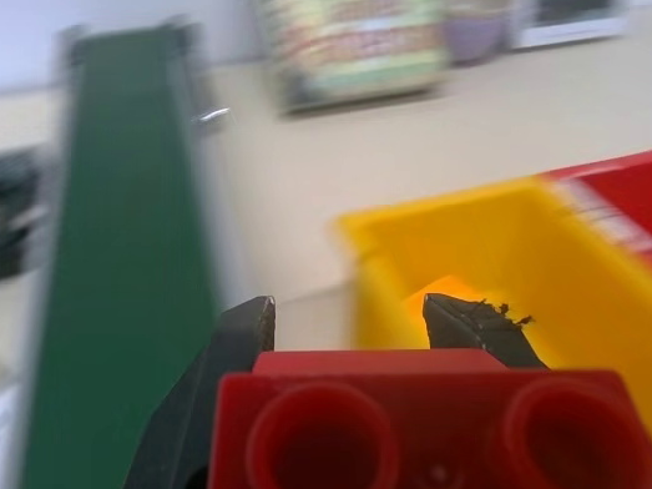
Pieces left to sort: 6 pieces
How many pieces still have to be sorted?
There are 6 pieces left to sort.
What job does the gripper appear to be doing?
Picking and placing a block
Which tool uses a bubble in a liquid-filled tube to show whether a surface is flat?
A spirit level does this.
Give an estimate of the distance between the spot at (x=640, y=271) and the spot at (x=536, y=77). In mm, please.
roughly 417 millimetres
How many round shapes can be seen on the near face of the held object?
There are two round shapes.
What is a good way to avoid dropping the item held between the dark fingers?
Keep a firm, even grip
